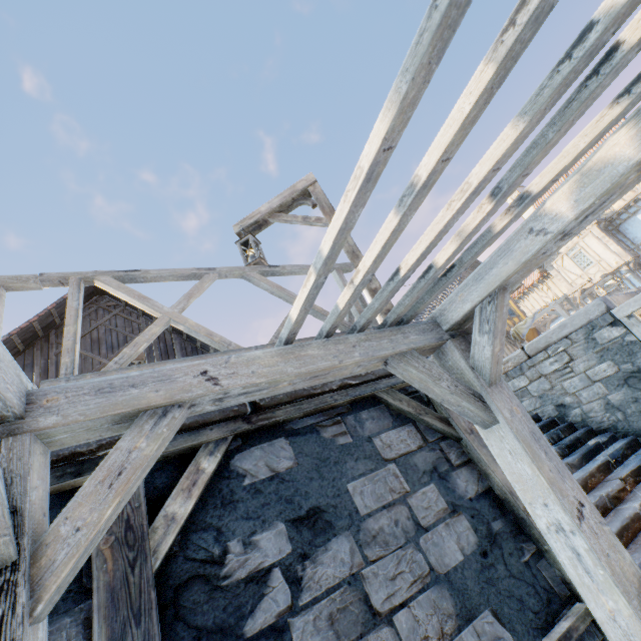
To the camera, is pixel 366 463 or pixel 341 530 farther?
pixel 366 463

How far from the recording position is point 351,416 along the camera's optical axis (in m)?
2.83

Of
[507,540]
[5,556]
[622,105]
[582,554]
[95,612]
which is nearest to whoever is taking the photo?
[5,556]

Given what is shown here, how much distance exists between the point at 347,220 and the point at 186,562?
6.69ft

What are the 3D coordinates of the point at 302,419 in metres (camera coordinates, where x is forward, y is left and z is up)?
(2.68, 0.15, -0.82)

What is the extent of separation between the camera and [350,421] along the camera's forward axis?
9.14 feet

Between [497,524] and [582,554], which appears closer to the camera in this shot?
[582,554]

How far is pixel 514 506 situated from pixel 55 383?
11.4 feet

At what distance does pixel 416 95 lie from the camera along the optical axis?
0.93 meters

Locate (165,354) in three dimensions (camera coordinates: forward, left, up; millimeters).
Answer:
(8500, 4104, -890)

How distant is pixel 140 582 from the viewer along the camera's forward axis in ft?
5.31

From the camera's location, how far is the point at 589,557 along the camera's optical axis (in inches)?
72.6

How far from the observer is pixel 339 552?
206cm

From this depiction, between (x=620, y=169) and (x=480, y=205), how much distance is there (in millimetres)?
655

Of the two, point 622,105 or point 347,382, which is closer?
point 622,105

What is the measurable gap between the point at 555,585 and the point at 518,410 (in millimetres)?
1267

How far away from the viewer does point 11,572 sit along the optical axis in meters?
1.03

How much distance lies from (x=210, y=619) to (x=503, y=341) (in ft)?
8.03

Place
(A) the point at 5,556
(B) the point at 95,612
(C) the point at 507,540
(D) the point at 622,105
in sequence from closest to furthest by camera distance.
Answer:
1. (A) the point at 5,556
2. (D) the point at 622,105
3. (B) the point at 95,612
4. (C) the point at 507,540

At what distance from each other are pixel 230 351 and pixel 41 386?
4.02 ft

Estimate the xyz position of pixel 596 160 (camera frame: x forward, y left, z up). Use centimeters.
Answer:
(161, -138, 80)

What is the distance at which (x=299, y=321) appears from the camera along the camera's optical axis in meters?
1.75

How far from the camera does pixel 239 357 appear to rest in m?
1.78
